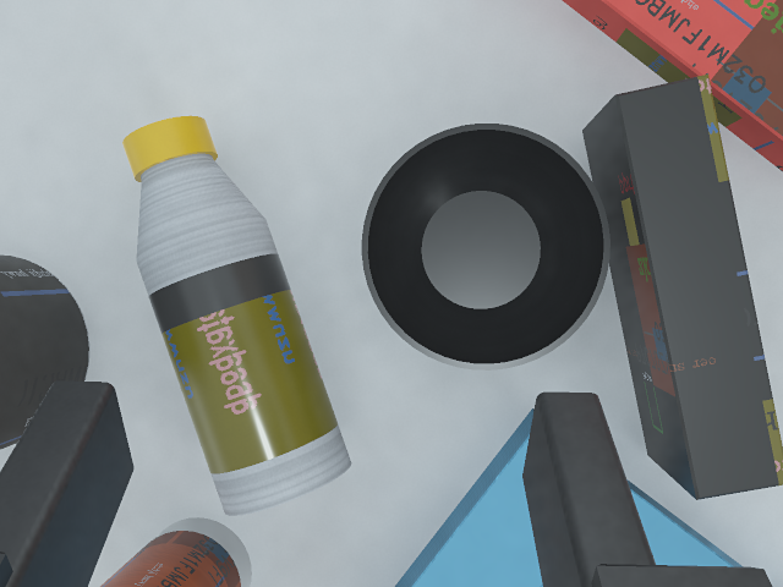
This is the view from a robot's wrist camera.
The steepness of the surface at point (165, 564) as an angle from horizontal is 90 deg.
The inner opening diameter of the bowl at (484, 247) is 78 mm.
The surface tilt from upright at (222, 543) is 1 deg.
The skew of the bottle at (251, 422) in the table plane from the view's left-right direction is 71 deg.
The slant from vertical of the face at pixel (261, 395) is 70 deg.
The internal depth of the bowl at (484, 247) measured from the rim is 28 mm.
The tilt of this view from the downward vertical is 5 deg.
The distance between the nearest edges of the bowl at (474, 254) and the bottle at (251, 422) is 28 mm.
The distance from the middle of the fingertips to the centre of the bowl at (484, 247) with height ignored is 48 mm.
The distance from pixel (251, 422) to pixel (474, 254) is 101 mm.
